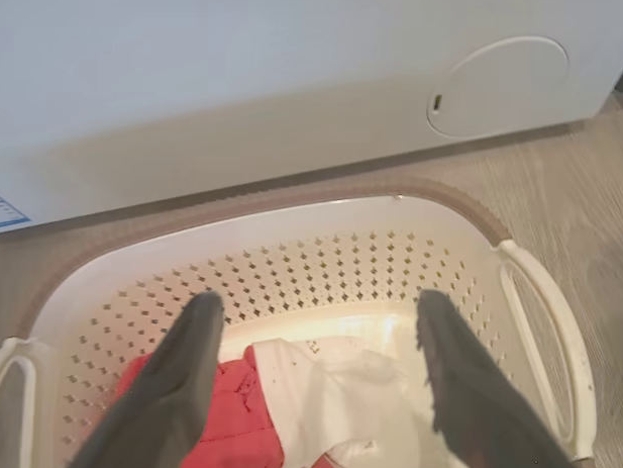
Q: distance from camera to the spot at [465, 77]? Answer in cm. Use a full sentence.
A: The estimated depth of the spot at [465, 77] from the camera is 36.8 cm.
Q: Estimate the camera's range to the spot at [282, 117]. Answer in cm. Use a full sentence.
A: The spot at [282, 117] is at a depth of 38.0 cm.
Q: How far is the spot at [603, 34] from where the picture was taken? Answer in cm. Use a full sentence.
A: The spot at [603, 34] has a depth from the camera of 34.7 cm.
